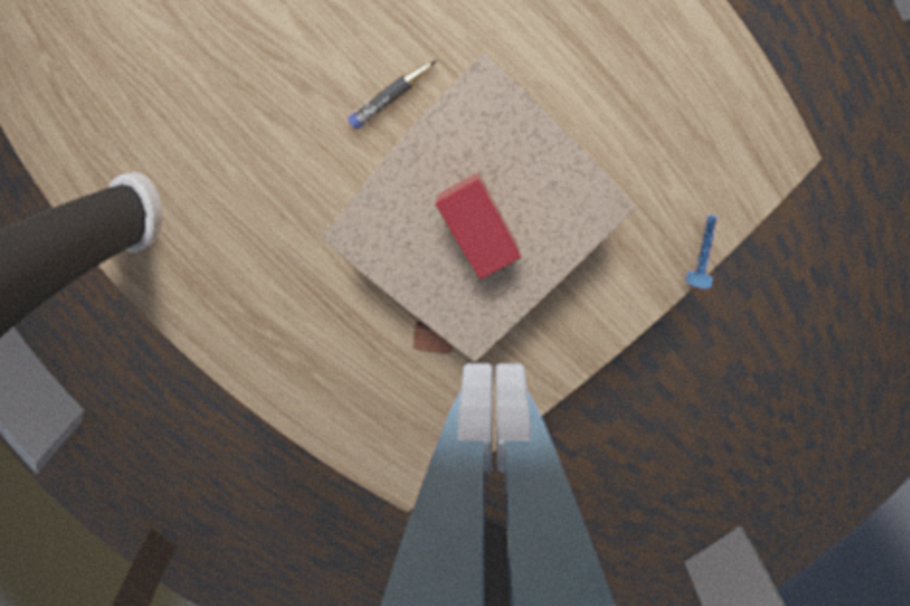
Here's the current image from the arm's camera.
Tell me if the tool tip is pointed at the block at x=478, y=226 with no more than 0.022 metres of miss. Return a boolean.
true
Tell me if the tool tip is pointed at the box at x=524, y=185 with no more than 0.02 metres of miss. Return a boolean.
false
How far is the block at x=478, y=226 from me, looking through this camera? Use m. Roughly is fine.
I'd estimate 0.26 metres.
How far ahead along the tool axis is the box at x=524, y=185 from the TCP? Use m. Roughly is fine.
0.20 metres along the approach axis.
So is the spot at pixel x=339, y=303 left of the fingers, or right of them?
Pretty sure it's left.
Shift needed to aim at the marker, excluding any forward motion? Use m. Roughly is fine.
The offset is 0.09 metres left and 0.10 metres up.
